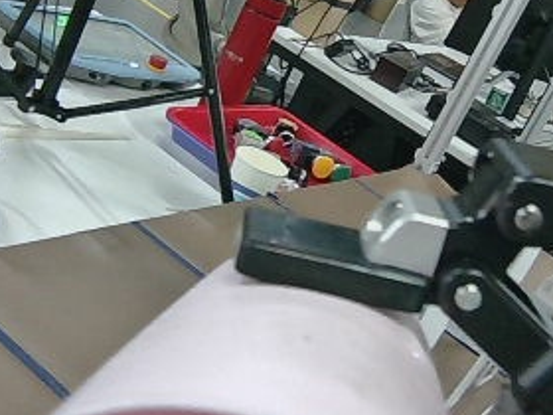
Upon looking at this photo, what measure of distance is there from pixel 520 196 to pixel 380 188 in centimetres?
115.4

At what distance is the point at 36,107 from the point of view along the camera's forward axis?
113.1 cm

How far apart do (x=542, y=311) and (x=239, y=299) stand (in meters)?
0.07

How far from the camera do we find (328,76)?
2.21 metres

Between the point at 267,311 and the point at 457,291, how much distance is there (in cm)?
3.9

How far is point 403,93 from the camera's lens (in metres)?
2.25

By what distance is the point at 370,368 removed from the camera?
0.539 ft

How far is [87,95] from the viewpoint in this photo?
1.34m

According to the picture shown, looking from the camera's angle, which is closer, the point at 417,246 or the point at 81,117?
the point at 417,246

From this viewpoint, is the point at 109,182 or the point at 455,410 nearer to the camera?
the point at 455,410

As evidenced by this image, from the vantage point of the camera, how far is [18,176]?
1.05m

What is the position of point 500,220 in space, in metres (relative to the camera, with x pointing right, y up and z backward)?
(0.045, -0.003, -0.181)

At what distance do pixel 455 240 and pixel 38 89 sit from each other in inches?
40.80

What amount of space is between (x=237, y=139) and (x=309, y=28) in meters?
0.99

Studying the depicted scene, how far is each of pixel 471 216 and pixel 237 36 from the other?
50.97 inches

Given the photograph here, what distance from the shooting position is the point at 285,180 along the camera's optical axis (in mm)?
1284

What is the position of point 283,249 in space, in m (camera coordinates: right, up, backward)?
(0.001, -0.008, -0.180)

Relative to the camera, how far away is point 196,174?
1.28 meters

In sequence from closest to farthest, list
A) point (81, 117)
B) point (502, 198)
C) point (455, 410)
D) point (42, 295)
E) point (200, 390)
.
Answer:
point (200, 390) < point (502, 198) < point (42, 295) < point (455, 410) < point (81, 117)

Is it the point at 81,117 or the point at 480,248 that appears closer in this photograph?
the point at 480,248

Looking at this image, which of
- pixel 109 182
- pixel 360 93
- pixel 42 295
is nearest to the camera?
pixel 42 295

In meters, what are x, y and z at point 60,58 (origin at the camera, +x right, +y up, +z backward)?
(-0.260, 0.181, -1.117)

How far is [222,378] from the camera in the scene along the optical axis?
0.479 feet
